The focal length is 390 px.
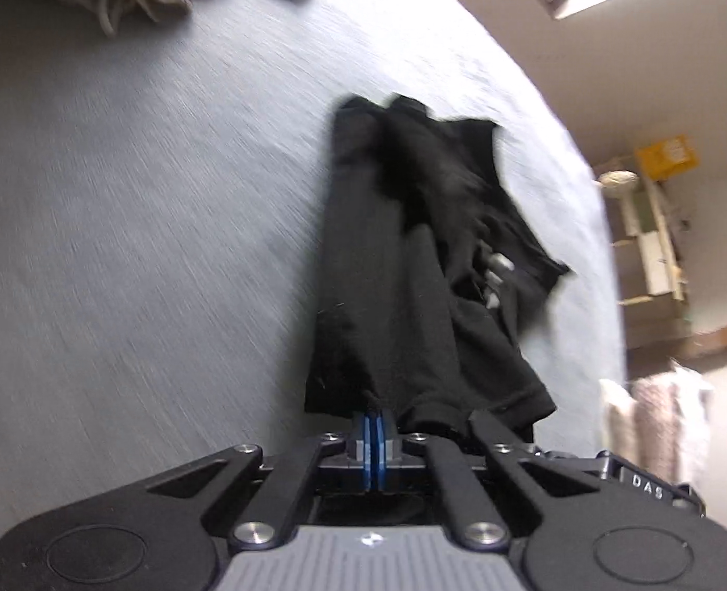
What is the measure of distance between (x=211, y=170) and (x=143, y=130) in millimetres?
48

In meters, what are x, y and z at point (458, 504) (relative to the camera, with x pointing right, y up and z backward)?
(0.018, -0.039, -0.064)

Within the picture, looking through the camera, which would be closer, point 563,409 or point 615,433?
point 563,409

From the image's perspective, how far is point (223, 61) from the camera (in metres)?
0.222

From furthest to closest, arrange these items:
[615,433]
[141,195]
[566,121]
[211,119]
[566,121] → [615,433] → [211,119] → [141,195]

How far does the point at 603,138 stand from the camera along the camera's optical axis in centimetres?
142.0

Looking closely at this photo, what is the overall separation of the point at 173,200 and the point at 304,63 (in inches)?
7.02

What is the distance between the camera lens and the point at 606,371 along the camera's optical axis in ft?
2.072

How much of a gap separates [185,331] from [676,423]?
0.730 m

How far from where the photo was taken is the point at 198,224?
18.6 cm

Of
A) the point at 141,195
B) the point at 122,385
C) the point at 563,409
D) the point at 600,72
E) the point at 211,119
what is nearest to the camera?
the point at 122,385

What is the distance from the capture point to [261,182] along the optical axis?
8.65 inches

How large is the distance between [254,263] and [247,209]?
0.033 m

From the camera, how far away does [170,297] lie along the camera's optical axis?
16.7 centimetres

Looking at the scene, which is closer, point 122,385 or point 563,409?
point 122,385

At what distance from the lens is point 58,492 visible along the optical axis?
10.6 cm

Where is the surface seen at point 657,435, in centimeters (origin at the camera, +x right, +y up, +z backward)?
(51.4, -23.3, -49.6)

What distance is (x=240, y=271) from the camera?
196mm

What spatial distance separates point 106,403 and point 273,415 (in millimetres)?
84

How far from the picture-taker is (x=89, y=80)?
15.4 centimetres

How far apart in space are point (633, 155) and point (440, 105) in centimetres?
158.5

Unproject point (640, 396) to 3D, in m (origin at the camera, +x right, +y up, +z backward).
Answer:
(0.502, -0.173, -0.551)

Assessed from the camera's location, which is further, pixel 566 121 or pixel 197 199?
pixel 566 121
